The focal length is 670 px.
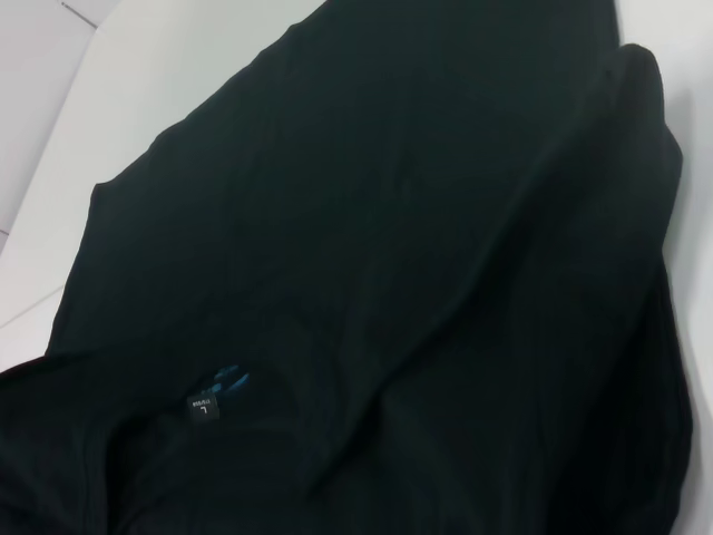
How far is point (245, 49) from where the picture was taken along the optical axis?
59.5cm

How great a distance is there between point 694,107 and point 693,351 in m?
0.092

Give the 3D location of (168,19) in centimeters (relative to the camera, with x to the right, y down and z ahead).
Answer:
(-23.5, -30.4, 82.6)

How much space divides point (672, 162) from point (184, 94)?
519 mm

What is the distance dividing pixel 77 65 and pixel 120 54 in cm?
19.1

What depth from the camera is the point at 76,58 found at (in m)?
1.063

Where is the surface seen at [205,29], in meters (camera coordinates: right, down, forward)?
(-0.163, -0.249, 0.705)

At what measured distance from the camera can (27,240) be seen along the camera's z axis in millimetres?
831

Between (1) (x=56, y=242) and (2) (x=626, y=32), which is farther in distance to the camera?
(1) (x=56, y=242)

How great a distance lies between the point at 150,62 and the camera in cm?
79.3

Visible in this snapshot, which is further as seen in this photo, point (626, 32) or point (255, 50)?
point (255, 50)

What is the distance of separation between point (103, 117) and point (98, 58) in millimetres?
216

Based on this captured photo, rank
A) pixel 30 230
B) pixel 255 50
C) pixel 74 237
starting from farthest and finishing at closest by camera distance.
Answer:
pixel 30 230
pixel 74 237
pixel 255 50

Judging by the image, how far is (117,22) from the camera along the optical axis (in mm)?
1019

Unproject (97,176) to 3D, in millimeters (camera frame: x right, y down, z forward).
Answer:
(-289, -102, 739)

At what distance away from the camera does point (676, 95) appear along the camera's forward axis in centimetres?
25.2

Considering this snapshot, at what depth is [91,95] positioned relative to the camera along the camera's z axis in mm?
924

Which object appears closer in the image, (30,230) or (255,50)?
(255,50)

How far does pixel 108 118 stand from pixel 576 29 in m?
0.648

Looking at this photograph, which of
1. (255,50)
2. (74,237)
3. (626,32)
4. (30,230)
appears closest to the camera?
(626,32)

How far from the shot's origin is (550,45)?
1.045ft

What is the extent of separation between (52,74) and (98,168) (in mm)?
375

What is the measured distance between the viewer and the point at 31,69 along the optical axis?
1.004 meters
